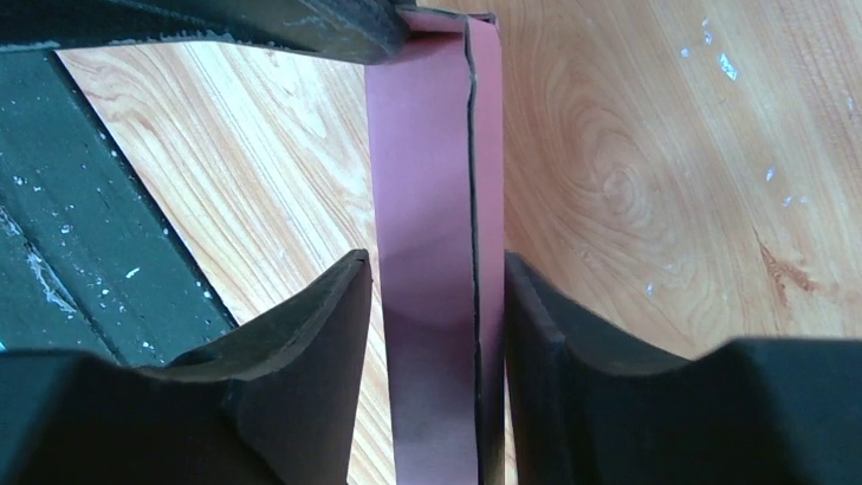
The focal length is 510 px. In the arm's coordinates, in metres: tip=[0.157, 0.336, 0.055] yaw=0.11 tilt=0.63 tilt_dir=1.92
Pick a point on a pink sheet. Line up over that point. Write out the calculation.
Pink sheet: pixel (433, 91)
Where the gripper would land: (413, 263)
Offset right in the image ≈ 0.015 m
Offset up in the image ≈ 0.052 m
Image right, in the arm's axes = (cos(yaw), sin(yaw)) = (cos(0.11), sin(0.11)) = (0.994, 0.110)
Image up, in the arm's axes = (-sin(yaw), cos(yaw)) = (-0.110, 0.994)
Move = offset right × image right + offset up × image up = 0.015 × (0.994, 0.110) + 0.052 × (-0.110, 0.994) = (0.009, 0.053) m
Target = tip + move = (0.157, 0.336) + (0.009, 0.053) = (0.166, 0.389) m
Distance to move = √(0.009² + 0.053²) = 0.054 m
Lined up before moving (within 0.02 m)? 0.054 ≥ 0.02, so no
